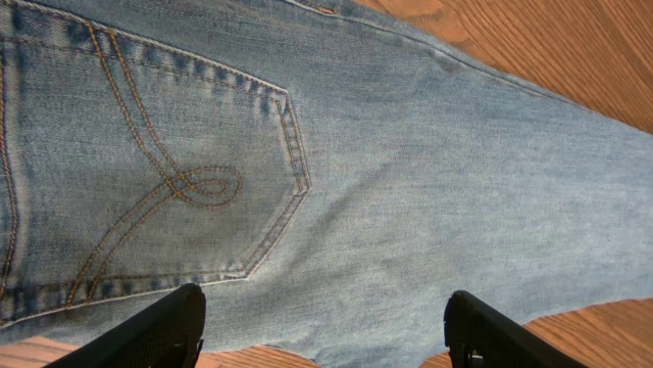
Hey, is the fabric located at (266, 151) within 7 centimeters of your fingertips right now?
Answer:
Nope
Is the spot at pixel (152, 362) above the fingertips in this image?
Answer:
Nope
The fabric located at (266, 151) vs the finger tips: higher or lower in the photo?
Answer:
Higher
